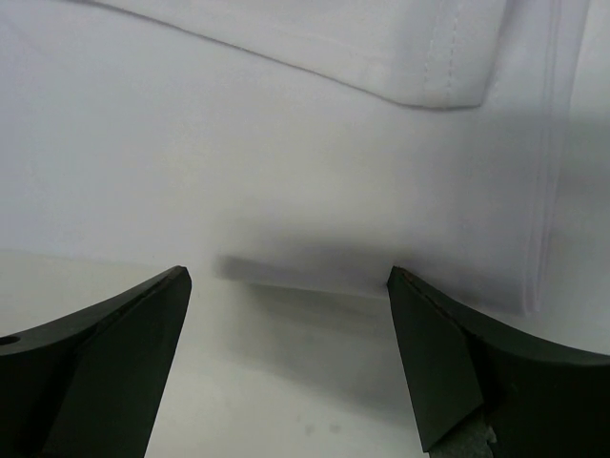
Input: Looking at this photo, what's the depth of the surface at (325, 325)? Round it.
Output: About 17 cm
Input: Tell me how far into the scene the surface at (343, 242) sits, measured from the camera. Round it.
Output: About 15 cm
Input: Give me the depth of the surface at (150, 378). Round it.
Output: About 11 cm
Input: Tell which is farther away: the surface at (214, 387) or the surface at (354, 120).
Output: The surface at (214, 387)
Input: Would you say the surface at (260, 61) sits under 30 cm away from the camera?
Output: Yes
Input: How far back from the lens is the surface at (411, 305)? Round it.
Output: About 12 cm
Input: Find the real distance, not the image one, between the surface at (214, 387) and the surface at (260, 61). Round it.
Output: About 17 cm
